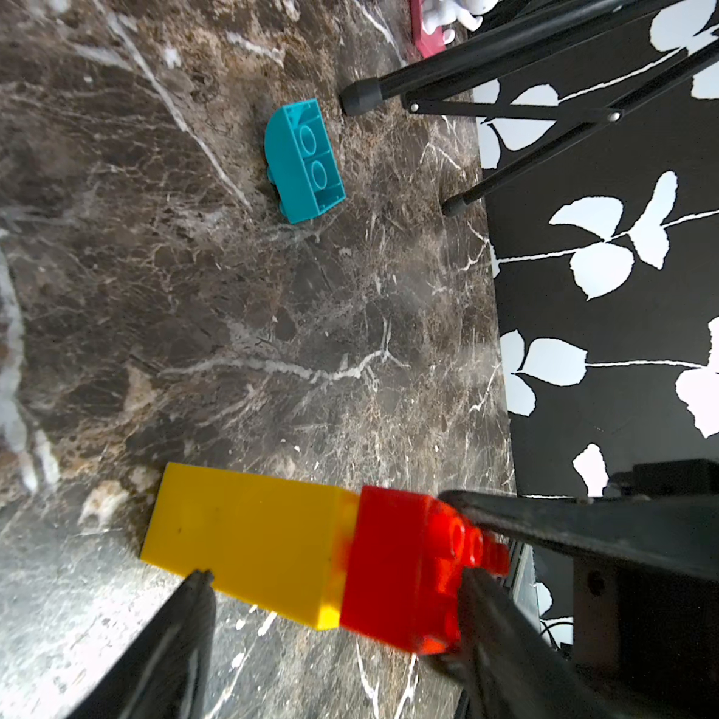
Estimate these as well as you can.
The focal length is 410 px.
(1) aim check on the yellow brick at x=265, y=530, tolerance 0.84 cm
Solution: No.
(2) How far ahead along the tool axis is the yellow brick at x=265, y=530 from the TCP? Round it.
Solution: Roughly 2 cm.
